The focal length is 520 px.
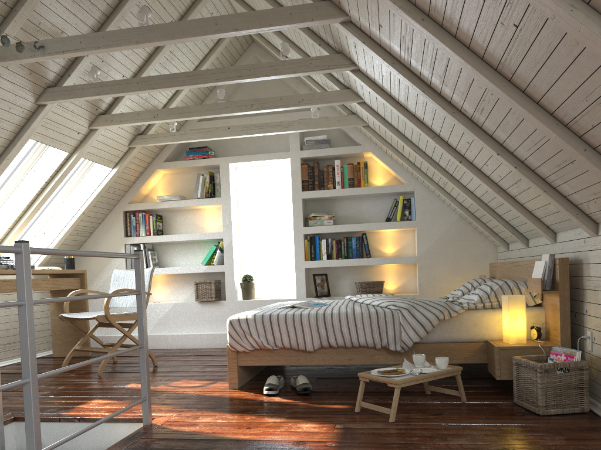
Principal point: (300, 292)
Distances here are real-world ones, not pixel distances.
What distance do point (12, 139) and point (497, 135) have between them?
121 inches

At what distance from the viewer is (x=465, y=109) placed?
7.65 feet

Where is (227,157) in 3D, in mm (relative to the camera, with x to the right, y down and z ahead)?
(-702, -1290, 4959)

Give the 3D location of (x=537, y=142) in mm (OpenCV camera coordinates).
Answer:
(941, -594, 2051)

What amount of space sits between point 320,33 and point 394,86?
59 cm

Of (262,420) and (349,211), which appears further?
(349,211)

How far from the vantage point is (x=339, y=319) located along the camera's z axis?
2.95 metres

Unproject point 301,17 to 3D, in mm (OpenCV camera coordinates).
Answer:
(4, -1308, 2454)

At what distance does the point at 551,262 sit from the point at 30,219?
385 centimetres

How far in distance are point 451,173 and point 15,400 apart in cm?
312

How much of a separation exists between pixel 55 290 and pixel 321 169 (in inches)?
108

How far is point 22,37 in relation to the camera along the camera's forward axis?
2950 millimetres

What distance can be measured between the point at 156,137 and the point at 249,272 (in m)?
1.56

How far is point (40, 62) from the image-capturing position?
3.18 meters

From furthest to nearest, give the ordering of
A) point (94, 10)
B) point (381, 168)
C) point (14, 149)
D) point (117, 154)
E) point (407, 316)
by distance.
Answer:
1. point (381, 168)
2. point (117, 154)
3. point (14, 149)
4. point (94, 10)
5. point (407, 316)

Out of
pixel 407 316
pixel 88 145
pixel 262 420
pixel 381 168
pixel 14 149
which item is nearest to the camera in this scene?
pixel 262 420

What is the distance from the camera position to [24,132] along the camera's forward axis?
11.3 feet

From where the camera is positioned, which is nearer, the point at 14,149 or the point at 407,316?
the point at 407,316

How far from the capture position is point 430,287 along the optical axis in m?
4.67

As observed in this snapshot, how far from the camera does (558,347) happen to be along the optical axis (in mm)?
2490

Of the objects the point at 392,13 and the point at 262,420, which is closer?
the point at 392,13

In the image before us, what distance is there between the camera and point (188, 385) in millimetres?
3289

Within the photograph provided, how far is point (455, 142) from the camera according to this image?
113 inches
